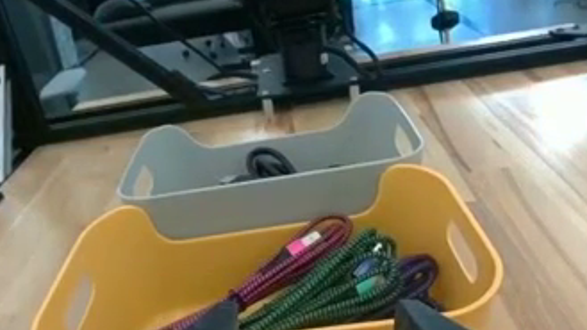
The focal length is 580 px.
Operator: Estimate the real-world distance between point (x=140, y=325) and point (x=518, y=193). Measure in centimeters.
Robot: around 29.8 cm
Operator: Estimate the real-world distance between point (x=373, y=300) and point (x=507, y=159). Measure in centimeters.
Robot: around 27.7 cm
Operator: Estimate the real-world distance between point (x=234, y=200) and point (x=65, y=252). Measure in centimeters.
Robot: around 20.2 cm
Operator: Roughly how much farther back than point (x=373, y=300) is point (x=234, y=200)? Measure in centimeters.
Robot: around 6.1 cm
